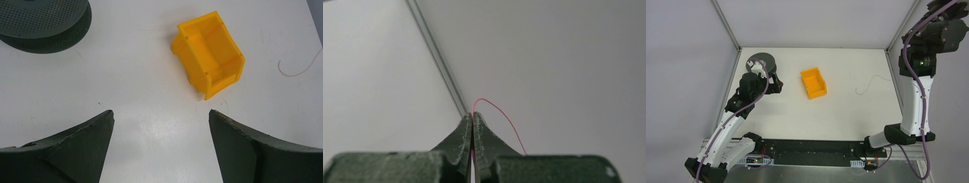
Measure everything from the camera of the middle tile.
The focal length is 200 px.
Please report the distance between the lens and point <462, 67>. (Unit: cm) 57.0 cm
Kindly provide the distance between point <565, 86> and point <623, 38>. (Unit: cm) 11.8 cm
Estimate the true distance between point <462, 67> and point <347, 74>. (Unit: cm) 30.0 cm
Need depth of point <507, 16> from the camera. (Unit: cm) 39.9 cm
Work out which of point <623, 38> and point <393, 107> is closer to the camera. point <623, 38>
